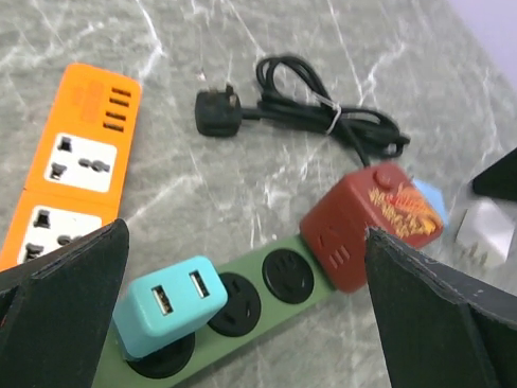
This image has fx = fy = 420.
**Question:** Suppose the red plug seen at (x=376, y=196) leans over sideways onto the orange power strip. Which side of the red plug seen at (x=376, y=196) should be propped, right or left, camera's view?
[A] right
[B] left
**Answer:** B

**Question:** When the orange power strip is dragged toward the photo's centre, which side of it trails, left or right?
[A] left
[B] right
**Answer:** A

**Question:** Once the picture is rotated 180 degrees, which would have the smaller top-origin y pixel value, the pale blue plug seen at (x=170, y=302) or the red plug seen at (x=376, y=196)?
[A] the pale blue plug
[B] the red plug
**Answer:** A

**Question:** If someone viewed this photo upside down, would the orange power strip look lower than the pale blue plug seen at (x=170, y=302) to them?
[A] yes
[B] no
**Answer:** A

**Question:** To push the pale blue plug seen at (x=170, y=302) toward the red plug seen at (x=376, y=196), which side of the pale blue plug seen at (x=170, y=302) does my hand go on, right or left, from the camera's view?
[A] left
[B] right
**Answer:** A

